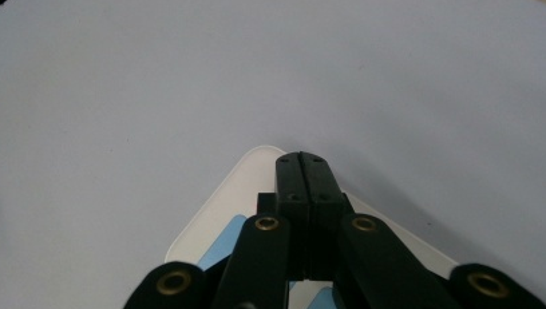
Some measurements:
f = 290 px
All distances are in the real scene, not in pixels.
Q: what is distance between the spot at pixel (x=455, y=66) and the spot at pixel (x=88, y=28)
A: Roughly 0.271 m.
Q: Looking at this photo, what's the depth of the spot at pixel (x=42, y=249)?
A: Somewhere near 0.169 m.
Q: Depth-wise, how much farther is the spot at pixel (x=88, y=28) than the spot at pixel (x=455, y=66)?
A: Depth difference is 0.093 m.
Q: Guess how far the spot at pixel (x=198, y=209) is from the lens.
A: 0.153 m from the camera.
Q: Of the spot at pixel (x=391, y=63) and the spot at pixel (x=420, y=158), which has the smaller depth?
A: That would be the spot at pixel (x=420, y=158).
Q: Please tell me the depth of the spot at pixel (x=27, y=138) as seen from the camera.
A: Looks like 0.209 m.
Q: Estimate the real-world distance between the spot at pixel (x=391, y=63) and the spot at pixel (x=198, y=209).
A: About 0.129 m.
